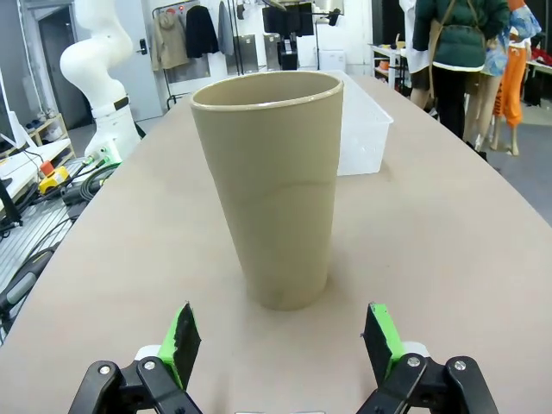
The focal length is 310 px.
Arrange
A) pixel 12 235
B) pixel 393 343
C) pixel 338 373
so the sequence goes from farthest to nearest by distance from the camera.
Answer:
pixel 12 235
pixel 338 373
pixel 393 343

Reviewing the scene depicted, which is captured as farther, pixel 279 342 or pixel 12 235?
pixel 12 235

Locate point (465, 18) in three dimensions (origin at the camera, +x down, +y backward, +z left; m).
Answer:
(-1.092, -1.240, -1.029)

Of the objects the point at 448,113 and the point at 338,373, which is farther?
the point at 448,113

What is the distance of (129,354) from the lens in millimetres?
207

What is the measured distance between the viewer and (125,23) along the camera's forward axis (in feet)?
9.805

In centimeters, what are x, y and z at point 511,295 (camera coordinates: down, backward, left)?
(6.6, -20.9, -20.0)

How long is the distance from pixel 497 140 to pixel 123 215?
2.837 m

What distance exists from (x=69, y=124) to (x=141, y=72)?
76.37 inches

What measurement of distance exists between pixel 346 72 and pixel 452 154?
3.712 metres

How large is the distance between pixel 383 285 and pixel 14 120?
3.558ft

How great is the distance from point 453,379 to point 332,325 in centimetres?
14.5

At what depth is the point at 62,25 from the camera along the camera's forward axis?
134.79 inches

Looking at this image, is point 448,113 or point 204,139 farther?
point 448,113

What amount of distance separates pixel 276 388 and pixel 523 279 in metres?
0.234

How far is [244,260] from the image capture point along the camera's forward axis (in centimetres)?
21.6

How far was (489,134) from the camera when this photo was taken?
7.374 ft

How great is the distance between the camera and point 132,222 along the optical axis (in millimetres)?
353

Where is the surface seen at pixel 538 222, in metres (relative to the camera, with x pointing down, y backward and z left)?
(0.004, -0.275, -0.305)

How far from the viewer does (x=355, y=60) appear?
3543 millimetres

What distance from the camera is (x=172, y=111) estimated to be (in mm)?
739

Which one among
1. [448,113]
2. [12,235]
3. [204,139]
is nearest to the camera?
[204,139]

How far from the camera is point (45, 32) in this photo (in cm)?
319.5
